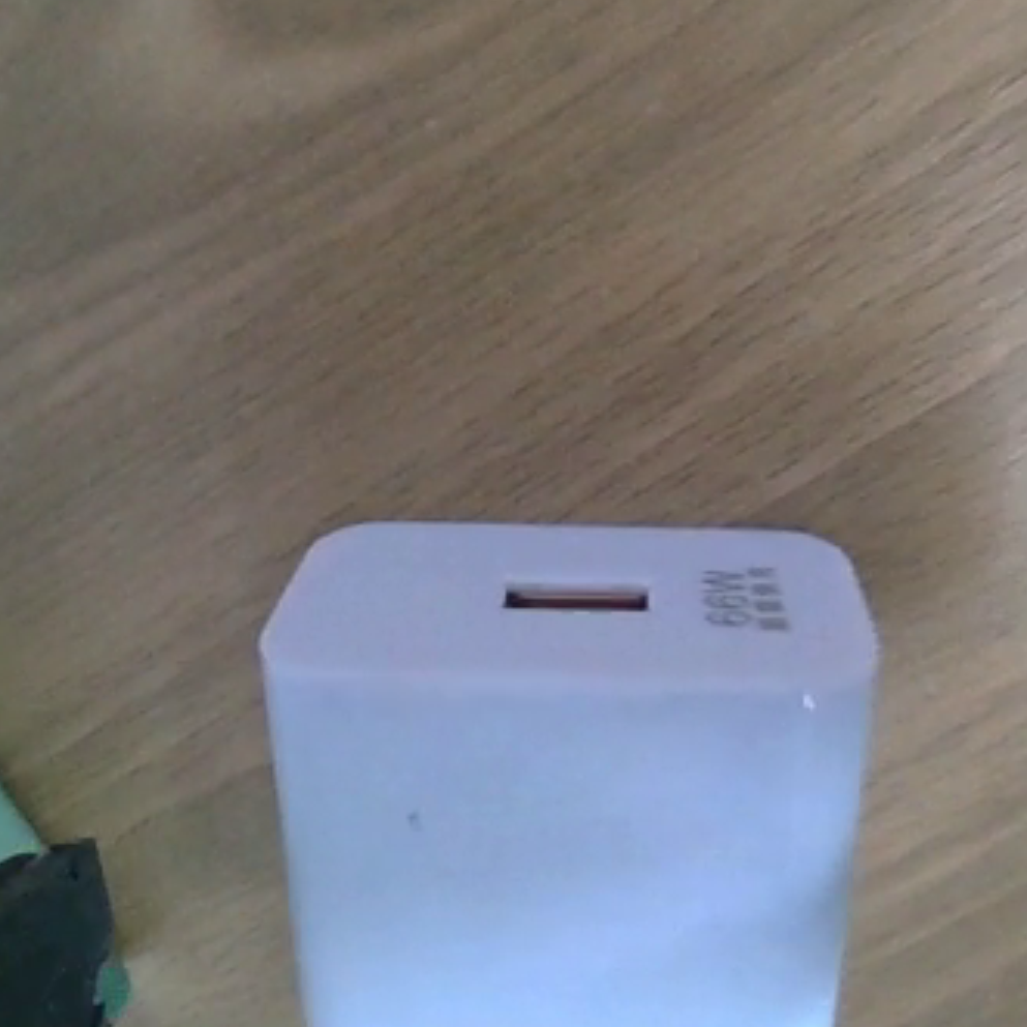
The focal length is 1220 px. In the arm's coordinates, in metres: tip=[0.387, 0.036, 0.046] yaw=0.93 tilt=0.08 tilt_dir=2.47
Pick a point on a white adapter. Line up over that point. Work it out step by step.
White adapter: pixel (569, 749)
Where the gripper would land: (665, 875)
Error right in the picture ≈ -0.008 m
Error up in the picture ≈ 0.013 m
Picture right, in the arm's axes = (cos(yaw), sin(yaw)) = (cos(0.93), sin(0.93)) = (0.598, 0.802)
Picture up, in the arm's axes = (-sin(yaw), cos(yaw)) = (-0.802, 0.598)
Move = error right · picture right + error up · picture up = -0.008 · (0.598, 0.802) + 0.013 · (-0.802, 0.598) = (-0.015, 0.001) m
New position = tip + move = (0.387, 0.036) + (-0.015, 0.001) = (0.372, 0.037) m
Distance to move = √((-0.015)² + 0.001²) = 0.015 m
Lined up before moving (within 0.02 m)? 0.015 < 0.02, so yes
